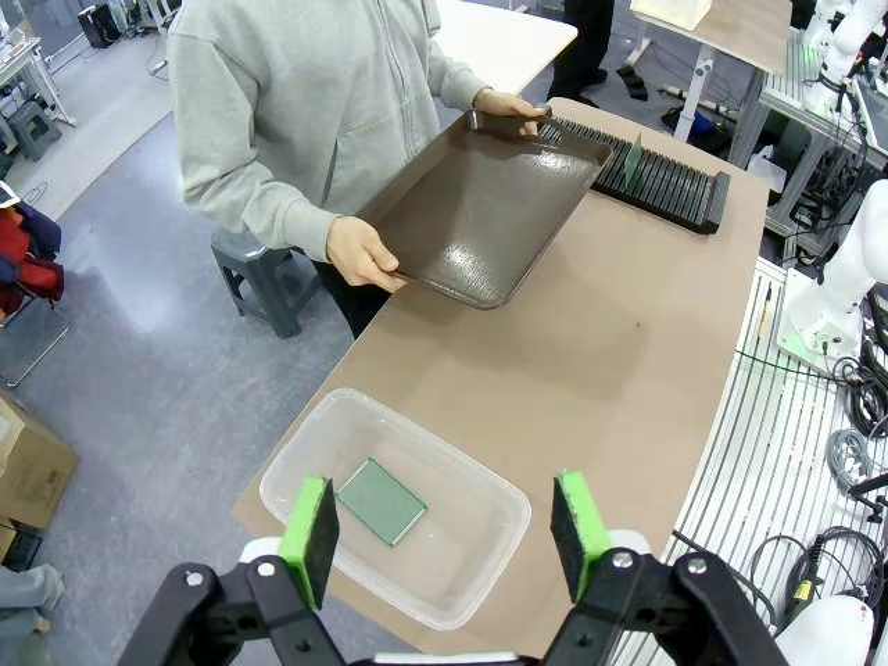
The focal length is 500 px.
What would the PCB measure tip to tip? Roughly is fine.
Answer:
Somewhere around 12 centimetres.
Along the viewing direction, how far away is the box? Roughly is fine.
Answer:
The camera is 67 centimetres from the box.
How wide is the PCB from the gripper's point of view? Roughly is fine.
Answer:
8 centimetres wide.
